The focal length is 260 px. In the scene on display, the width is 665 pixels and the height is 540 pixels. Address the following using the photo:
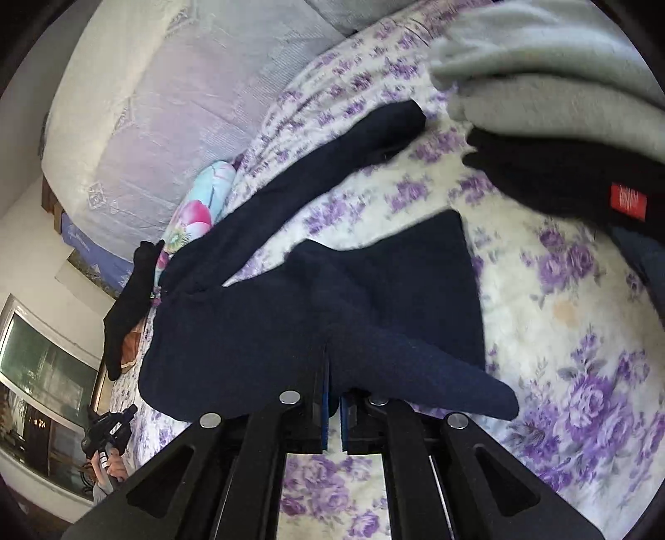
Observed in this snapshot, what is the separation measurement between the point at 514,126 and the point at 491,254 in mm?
87

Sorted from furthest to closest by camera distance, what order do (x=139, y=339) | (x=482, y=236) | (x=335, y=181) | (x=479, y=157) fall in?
1. (x=139, y=339)
2. (x=335, y=181)
3. (x=479, y=157)
4. (x=482, y=236)

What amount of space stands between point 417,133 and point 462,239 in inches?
7.35

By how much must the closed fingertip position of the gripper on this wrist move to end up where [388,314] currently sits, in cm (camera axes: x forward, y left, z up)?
(3.8, -3.5, 1.6)

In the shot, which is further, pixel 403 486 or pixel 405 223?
pixel 405 223

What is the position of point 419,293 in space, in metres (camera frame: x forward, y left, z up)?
(0.160, -0.056, -0.006)

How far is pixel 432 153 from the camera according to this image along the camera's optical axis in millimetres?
234

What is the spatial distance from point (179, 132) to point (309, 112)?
50.1cm

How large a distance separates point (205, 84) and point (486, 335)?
0.92m

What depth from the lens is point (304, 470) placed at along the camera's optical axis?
0.14 metres

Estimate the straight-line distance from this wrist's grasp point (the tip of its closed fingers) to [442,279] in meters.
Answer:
0.08

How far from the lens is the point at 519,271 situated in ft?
0.39

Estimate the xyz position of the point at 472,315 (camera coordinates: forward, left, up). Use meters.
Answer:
(0.127, -0.077, -0.018)

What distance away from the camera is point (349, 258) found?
0.22m

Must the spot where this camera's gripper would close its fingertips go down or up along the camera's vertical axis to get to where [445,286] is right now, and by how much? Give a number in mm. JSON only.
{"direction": "up", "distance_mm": 35}

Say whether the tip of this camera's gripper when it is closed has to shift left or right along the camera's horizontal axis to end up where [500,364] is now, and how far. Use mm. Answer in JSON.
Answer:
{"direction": "right", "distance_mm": 82}

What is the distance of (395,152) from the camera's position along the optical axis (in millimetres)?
278

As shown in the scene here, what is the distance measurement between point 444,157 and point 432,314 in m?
0.17

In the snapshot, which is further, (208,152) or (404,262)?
(208,152)

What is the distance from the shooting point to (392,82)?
1.314 ft

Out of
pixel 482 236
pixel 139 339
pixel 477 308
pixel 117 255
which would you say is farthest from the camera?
pixel 117 255

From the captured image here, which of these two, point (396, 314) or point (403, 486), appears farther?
point (396, 314)

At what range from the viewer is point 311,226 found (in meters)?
0.31

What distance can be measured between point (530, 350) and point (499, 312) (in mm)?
29

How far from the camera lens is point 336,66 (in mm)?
468

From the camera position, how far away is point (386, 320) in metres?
0.17

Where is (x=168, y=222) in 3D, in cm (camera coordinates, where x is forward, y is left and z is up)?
(97.9, 76.4, 28.0)
